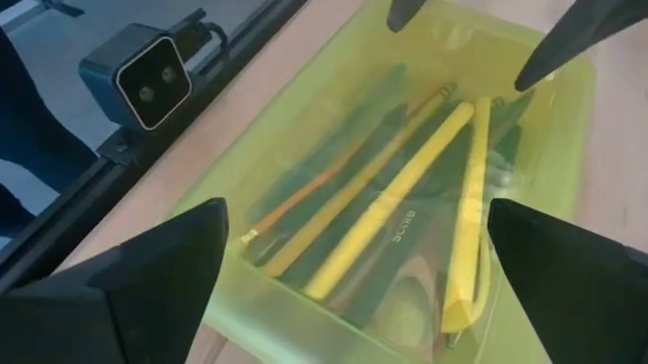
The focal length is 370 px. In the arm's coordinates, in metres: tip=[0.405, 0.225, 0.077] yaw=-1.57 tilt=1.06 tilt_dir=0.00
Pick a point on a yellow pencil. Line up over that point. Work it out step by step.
Yellow pencil: at (371, 221)
Going straight down, the gripper lands at: (350, 304)
Error right in the image ≈ 0.012 m
Error up in the image ≈ 0.038 m
Image right, in the arm's axes = (cos(yaw), sin(yaw)) = (cos(-1.57), sin(-1.57)) = (0.001, -1.000)
Image up, in the arm's axes = (-sin(yaw), cos(yaw)) = (1.000, 0.001)
Move = error right × image right + error up × image up = 0.012 × (0.001, -1.000) + 0.038 × (1.000, 0.001) = (0.038, -0.012) m
Goal = tip + move = (0.405, 0.225) + (0.038, -0.012) = (0.443, 0.213) m
Length of the move = √(0.038² + (-0.012)²) = 0.040 m
Lined up to begin with (within 0.02 m)? 0.040 ≥ 0.02, so no
